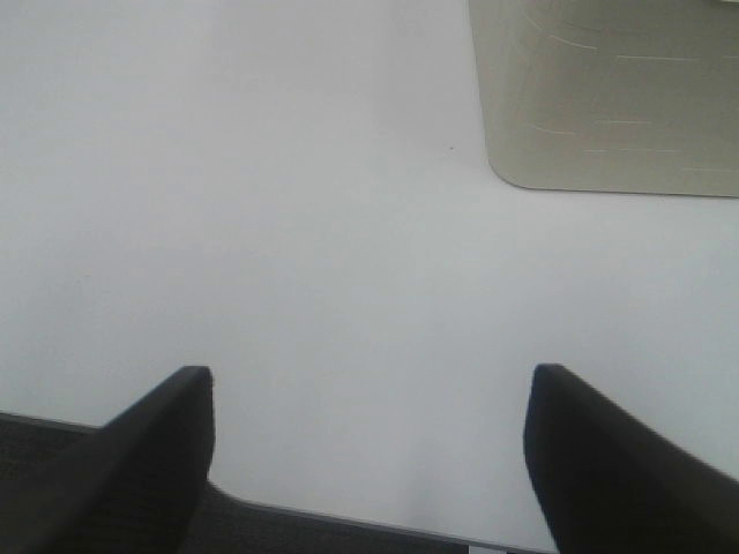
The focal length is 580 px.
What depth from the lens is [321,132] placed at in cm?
44.5

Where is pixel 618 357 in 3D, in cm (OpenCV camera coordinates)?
(15.2, 6.1, 35.5)

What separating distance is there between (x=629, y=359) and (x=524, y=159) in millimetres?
148

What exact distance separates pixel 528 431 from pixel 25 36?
1.753 ft

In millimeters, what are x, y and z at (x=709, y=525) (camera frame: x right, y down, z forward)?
(38, 30, 65)

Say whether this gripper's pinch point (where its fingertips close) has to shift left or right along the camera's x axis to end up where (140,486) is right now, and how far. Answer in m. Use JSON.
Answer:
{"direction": "left", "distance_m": 0.033}

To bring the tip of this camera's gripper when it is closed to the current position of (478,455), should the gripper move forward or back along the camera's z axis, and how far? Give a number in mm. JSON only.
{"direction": "forward", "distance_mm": 199}

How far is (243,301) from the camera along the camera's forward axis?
0.36m

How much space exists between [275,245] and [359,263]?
0.06 meters

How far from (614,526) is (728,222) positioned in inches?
15.81

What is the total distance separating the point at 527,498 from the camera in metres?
0.31

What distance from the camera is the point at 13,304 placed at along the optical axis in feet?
1.17

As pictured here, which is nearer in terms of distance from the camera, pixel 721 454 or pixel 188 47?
pixel 721 454

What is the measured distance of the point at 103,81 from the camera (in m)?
0.46

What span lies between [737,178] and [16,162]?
0.51m

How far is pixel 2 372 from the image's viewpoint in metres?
0.33

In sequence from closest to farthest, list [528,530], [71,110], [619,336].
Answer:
[528,530] < [619,336] < [71,110]

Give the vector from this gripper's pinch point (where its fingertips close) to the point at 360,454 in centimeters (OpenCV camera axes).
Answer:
(-0.5, 7.7, 19.6)

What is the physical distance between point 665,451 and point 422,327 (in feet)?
0.90

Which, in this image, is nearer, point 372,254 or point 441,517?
point 441,517

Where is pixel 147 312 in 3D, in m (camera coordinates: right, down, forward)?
(-0.137, 0.034, 0.357)

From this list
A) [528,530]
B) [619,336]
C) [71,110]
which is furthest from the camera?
[71,110]

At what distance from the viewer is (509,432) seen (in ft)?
1.07

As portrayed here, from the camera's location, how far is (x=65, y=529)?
0.06 metres

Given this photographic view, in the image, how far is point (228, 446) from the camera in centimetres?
31.6

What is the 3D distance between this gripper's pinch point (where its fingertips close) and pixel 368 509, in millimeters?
208

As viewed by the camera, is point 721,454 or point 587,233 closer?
point 721,454
